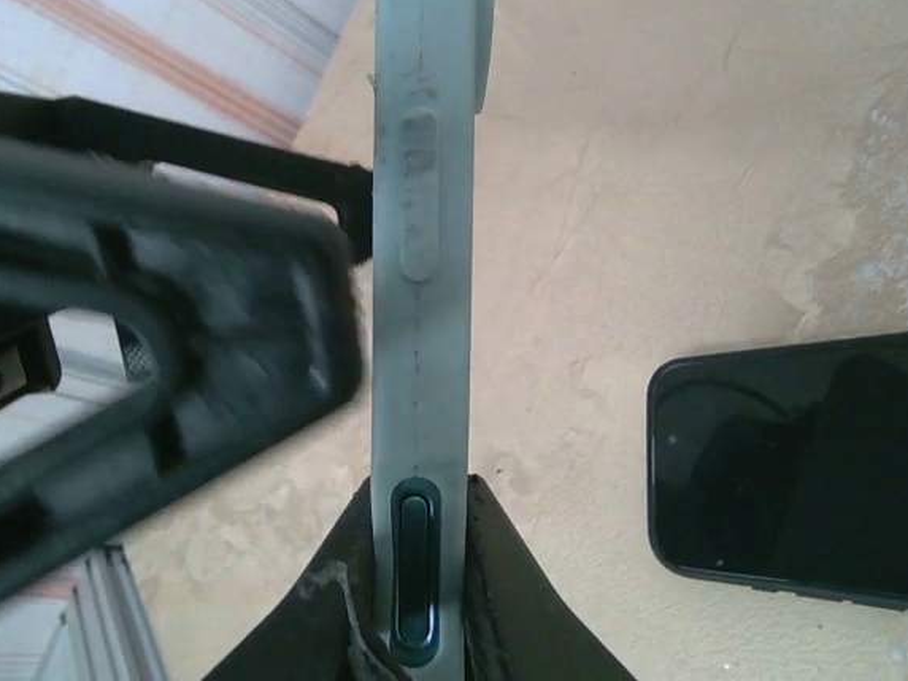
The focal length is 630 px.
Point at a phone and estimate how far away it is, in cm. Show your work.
Position in the image: (792, 451)
Endpoints: (789, 346), (789, 591)
Size in the image = 591 - 346 = 245 px
True size ≈ 7.4 cm
Distance from the camera = focal length · true size / size in the image = 630 · 7.4 / 245 = 19.0 cm
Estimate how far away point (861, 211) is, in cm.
20.9
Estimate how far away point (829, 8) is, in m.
0.243
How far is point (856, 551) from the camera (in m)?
0.173
